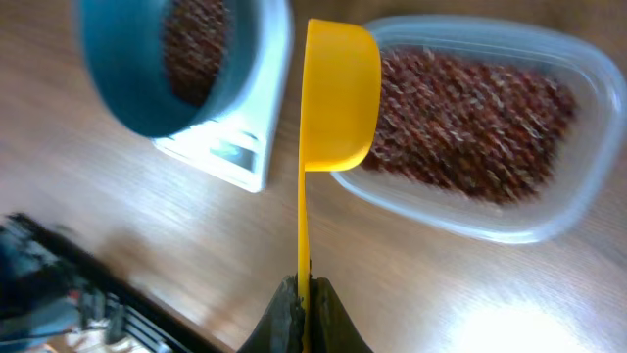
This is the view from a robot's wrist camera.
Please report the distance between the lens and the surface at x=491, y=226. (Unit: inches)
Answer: Around 8.5in.
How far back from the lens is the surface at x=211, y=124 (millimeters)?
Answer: Around 336mm.
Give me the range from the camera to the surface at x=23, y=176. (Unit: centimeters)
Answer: Around 58.1cm.
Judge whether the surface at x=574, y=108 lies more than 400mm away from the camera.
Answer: No.
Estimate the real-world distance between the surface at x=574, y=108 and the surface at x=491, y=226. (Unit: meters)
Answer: Around 0.087m.
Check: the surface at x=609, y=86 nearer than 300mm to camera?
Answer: Yes.
